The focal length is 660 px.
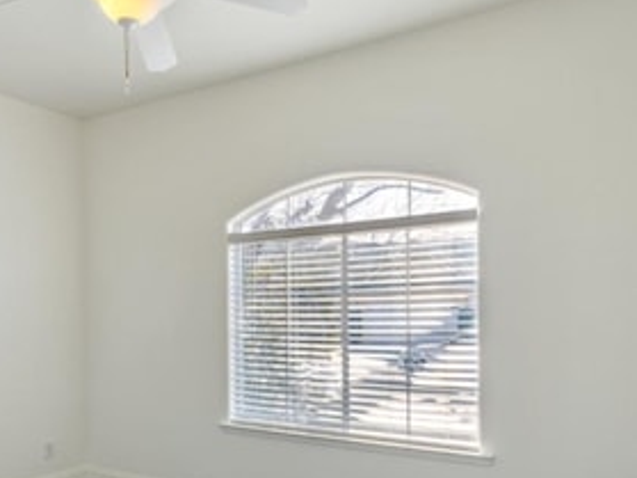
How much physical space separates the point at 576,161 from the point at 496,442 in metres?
1.42

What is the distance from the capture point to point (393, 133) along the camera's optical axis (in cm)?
389

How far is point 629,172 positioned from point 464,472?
5.37ft

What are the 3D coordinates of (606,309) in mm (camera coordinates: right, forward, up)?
(1293, 3269, -350)

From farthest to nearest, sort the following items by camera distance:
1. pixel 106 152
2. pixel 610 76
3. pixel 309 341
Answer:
pixel 106 152 → pixel 309 341 → pixel 610 76

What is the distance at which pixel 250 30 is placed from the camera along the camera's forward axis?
12.1 ft

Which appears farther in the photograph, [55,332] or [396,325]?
[55,332]

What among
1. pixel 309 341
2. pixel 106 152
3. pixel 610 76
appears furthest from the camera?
pixel 106 152

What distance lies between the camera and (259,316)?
170 inches

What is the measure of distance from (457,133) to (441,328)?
3.37ft

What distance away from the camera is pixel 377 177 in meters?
3.96

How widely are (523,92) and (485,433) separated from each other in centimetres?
171

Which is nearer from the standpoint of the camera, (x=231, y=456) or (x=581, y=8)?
(x=581, y=8)

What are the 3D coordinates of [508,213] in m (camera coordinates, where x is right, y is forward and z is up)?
(0.92, 3.54, 0.10)

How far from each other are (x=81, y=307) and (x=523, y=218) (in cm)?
324

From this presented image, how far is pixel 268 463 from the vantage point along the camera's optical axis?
4068 mm

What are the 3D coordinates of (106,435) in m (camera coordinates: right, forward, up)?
(-1.63, 4.72, -1.51)

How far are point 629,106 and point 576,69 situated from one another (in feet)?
1.00

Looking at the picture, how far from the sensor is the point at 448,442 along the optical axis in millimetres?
3574

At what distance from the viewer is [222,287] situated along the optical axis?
4399 millimetres

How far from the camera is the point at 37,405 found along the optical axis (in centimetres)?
444

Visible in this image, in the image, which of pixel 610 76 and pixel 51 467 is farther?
pixel 51 467

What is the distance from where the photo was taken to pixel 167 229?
4635 millimetres
